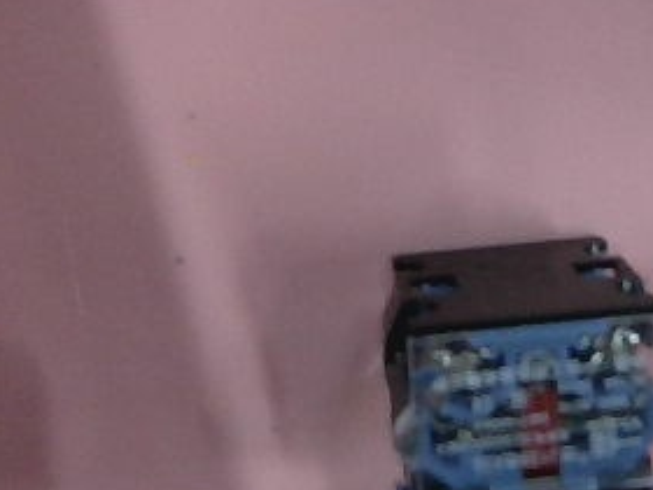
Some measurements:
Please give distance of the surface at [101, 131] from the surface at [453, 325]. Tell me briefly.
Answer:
The surface at [101, 131] and the surface at [453, 325] sit about 2.2in from each other.
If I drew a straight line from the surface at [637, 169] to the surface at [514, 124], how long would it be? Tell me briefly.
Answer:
The direct distance between the surface at [637, 169] and the surface at [514, 124] works out to 0.8in.
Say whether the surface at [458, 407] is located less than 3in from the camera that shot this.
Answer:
no
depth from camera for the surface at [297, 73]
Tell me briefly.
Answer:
In camera coordinates, the surface at [297, 73] has a depth of 6.0in.
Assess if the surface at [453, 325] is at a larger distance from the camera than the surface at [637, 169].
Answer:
no
